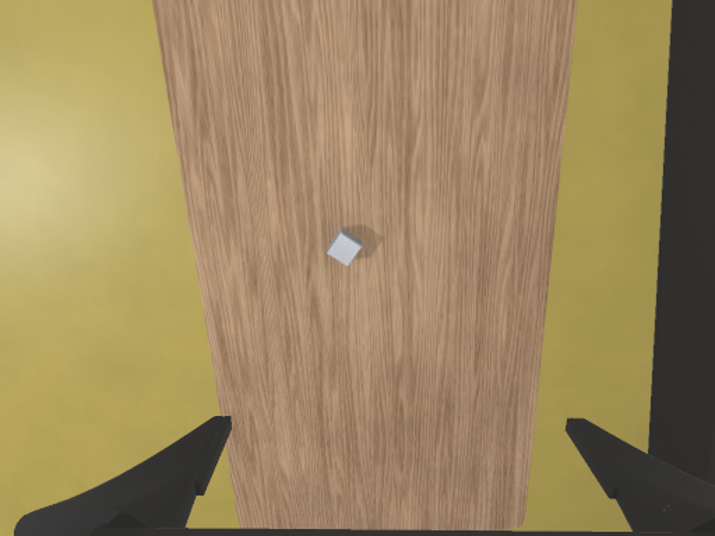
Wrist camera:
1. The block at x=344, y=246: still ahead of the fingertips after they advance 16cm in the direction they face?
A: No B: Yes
B: Yes
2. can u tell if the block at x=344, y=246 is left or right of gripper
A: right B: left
B: left
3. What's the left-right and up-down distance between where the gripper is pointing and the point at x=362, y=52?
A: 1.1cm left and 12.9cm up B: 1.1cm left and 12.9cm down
A: 1.1cm left and 12.9cm up
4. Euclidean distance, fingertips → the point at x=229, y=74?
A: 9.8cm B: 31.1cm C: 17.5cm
B: 31.1cm
